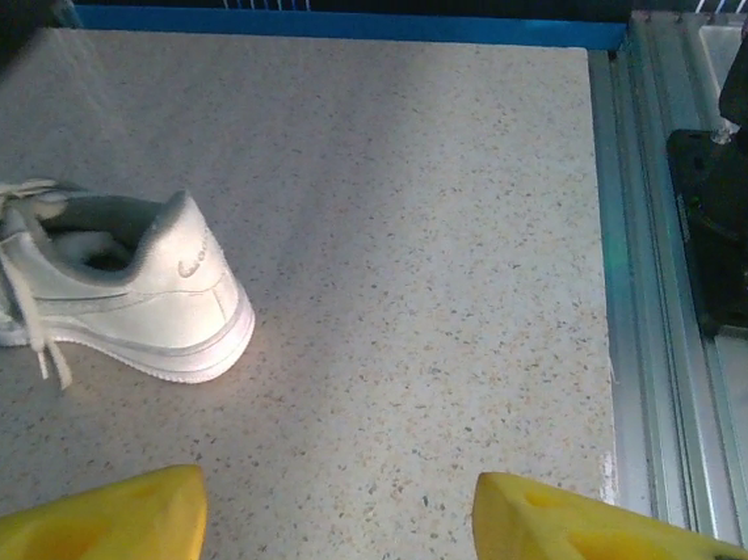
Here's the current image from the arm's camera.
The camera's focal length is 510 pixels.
If the camera image were mistakenly flipped horizontally, would the rail near column 660, row 324 appear to the right or left of the gripper?
left
Looking through the camera, which side of the rail near column 660, row 324 does the shoe near column 122, row 293 sit on, right or left?
left
Holding the shoe near column 122, row 293 still, which way must the gripper be shifted, left or right as the camera sees it, to end up at the shoe near column 122, row 293?
left
